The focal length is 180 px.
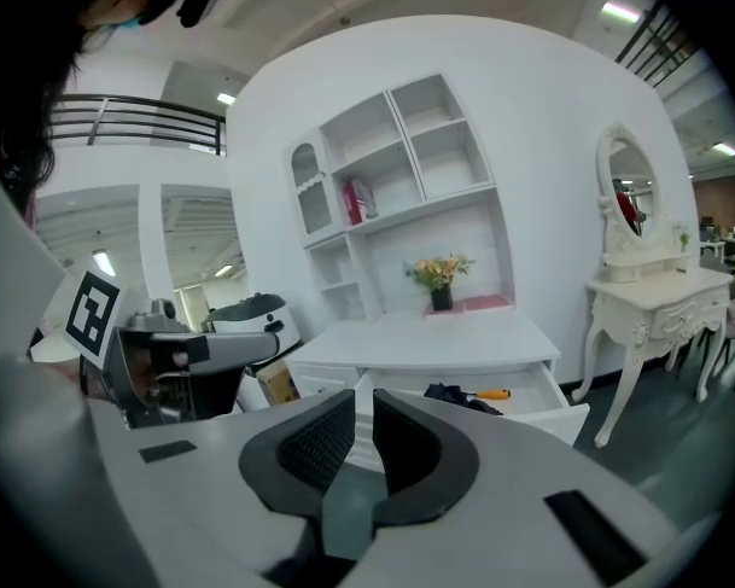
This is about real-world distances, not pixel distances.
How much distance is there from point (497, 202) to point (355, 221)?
67.7 centimetres

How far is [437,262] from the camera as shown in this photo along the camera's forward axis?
0.705 m

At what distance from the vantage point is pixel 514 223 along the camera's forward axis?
58.4cm

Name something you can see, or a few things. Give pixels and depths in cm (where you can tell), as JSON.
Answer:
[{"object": "umbrella", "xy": [462, 399], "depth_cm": 37.9}, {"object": "drawer", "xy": [553, 415]}]

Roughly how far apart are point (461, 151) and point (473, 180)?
0.567 ft

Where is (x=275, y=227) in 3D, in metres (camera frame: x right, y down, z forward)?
(-0.769, -0.559, 1.397)

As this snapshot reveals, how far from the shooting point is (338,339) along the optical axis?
86.5 cm

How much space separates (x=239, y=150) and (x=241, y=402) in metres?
2.343

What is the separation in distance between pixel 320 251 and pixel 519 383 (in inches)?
44.71

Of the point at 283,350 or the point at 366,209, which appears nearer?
the point at 366,209

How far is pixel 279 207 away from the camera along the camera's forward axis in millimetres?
1328

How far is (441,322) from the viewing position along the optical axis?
752mm

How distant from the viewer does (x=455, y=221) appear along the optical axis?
2.841 ft

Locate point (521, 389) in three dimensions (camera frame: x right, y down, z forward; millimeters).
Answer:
(452, 278, 398)

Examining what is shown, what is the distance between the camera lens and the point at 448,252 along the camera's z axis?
92.1cm

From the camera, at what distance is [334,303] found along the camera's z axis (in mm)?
1141

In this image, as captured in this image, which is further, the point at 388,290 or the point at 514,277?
the point at 388,290

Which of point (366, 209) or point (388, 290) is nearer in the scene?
point (366, 209)
